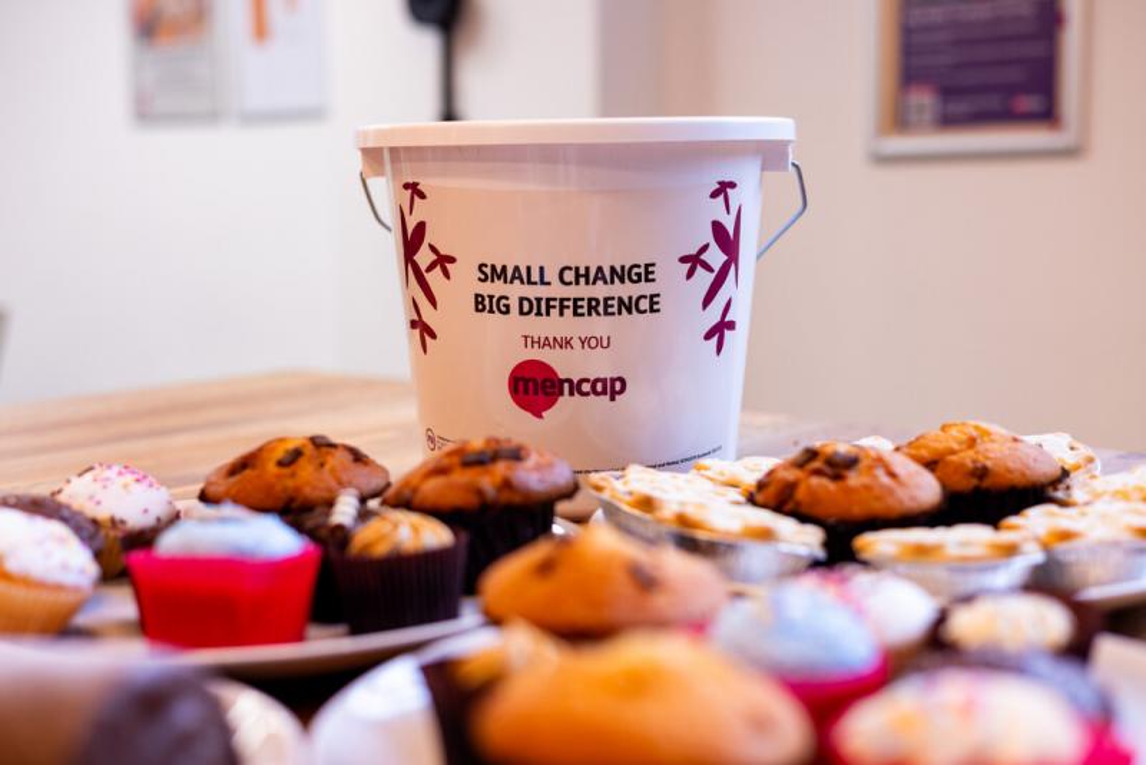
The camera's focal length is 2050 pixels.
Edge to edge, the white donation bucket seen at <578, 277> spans 182 mm.
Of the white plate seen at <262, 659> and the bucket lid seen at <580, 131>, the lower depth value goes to the white plate.
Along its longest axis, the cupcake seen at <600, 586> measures 85 mm.
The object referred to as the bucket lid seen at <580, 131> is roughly 201 mm long.
